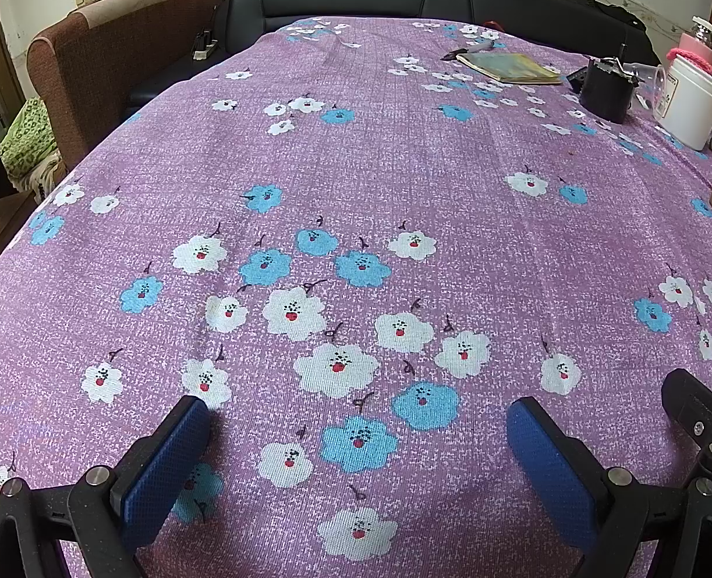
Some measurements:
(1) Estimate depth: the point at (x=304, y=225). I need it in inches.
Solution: about 6.5 in
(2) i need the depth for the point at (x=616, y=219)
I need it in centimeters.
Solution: about 17.6 cm
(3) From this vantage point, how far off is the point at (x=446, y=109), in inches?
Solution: about 9.6 in
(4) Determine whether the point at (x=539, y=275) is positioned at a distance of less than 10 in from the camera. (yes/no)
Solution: yes
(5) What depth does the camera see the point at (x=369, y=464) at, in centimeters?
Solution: about 10.2 cm
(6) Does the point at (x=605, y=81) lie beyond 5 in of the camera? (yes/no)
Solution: yes
